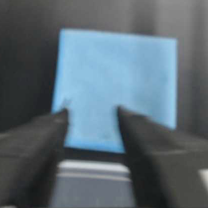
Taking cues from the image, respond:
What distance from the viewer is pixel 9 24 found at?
0.422 meters

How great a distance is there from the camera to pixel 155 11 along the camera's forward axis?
0.434 meters

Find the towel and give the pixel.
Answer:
(117,77)

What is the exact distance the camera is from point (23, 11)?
427mm

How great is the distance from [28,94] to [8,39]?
0.081m

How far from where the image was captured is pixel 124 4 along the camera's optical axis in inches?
17.13

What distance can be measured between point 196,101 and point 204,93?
15 mm

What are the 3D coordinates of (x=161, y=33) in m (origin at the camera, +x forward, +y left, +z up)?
(0.427, -0.077, 0.096)

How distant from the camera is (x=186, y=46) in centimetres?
42.4

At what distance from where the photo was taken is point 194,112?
0.404 m

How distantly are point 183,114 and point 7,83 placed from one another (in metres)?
0.228

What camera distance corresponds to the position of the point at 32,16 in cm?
42.6

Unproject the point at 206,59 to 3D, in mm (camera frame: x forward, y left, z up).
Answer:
(421, -136, 59)

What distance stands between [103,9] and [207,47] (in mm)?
150

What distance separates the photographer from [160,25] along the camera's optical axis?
1.410 ft
